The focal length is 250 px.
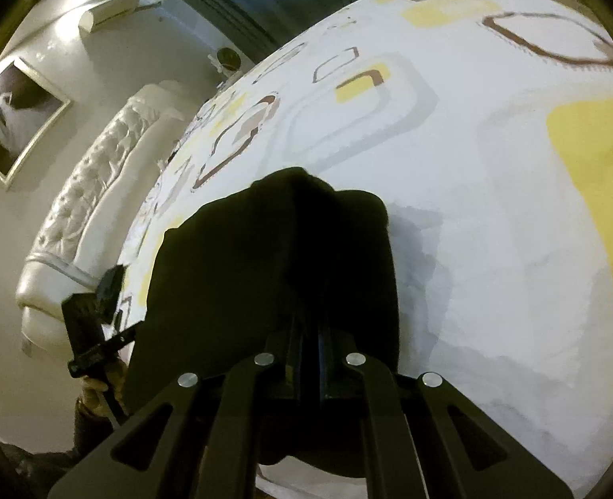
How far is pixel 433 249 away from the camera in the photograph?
134 mm

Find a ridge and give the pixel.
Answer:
(295, 215)

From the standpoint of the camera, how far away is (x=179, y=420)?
4.6 cm

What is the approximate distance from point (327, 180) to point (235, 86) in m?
1.406

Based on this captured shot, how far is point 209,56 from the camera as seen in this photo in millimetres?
1885

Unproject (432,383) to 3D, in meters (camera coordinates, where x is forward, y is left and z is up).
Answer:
(0.060, -0.039, -0.042)

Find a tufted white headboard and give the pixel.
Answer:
[88,191]

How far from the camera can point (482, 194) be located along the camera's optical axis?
12.3 centimetres

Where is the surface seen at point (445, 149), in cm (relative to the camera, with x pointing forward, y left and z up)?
(15.3, -10.5, 7.6)

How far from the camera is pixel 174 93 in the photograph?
143.5cm

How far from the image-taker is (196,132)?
113.7 centimetres

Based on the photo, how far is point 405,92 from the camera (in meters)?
0.210

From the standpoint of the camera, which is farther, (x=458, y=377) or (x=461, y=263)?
(x=461, y=263)

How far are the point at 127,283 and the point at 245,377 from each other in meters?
0.888

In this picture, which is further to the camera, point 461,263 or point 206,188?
point 206,188

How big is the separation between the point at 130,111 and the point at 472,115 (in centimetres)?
196.2

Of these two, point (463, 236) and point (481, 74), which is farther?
point (481, 74)

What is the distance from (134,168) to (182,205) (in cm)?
101.2

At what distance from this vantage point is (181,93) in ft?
4.845
